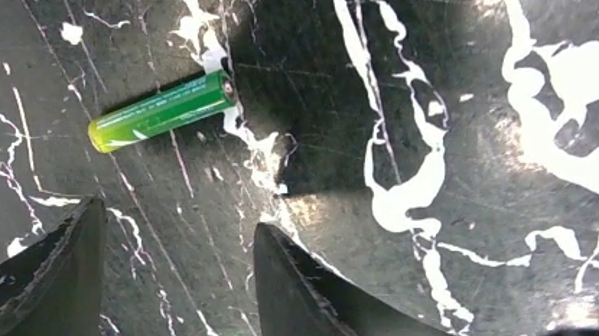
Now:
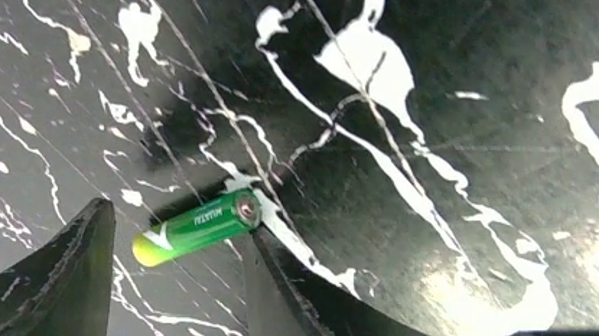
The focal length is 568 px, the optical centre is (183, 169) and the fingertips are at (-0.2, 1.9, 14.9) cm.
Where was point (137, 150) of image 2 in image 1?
out of view
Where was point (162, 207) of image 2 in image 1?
[101, 47]
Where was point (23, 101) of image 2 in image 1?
out of view
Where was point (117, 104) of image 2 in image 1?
out of view
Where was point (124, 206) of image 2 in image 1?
[59, 44]
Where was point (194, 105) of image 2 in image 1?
out of view
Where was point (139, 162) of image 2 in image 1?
out of view
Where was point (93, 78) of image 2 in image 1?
out of view
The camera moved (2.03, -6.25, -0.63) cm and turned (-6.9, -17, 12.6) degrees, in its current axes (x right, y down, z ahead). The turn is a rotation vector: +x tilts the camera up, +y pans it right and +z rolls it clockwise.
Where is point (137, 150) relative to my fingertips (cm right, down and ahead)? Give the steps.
In image 1: out of view, so can't triangulate
Depth by eye ≈ 14.8 cm
Right of the camera = (x - centre x) * depth / focal length = (137 - 183) * 14.8 / 568 = -1.2 cm
Down from the camera = (y - centre y) * depth / focal length = (150 - 169) * 14.8 / 568 = -0.5 cm
From the fingertips = (right, down, depth) - fingertips = (-1.2, -0.5, 14.8) - (-0.2, 1.9, 14.9) = (-1.0, -2.4, -0.1) cm
Between the fingers? no
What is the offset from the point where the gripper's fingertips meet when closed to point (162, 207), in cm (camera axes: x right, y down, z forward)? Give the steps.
In image 1: (101, 47)
Lens distortion: small
Without the rotation = (101, 47) rotated by (6.9, 17, -12.6) degrees = (236, -23)
Parallax in y = -23 - 207 = -230 px
Pixels from centre = -23 - 169 = -192 px
Depth = (focal length * move down - pixels from centre * move ahead) / parallax = (568 * (-6.25) - (-192) * (-0.63)) / (-230) = (-3550 - 120.96) / (-230) = -3670.96 / (-230) = 16.0 cm
Right of the camera = (x - centre x) * depth / focal length = (162 - 183) * 16.0 / 568 = -0.6 cm
Down from the camera = (y - centre y) * depth / focal length = (207 - 169) * 16.0 / 568 = 1.1 cm
From the fingertips = (right, down, depth) - fingertips = (-0.6, 1.1, 16.0) - (-0.2, 1.9, 14.9) = (-0.4, -0.8, 1.1) cm
Between the fingers? maybe
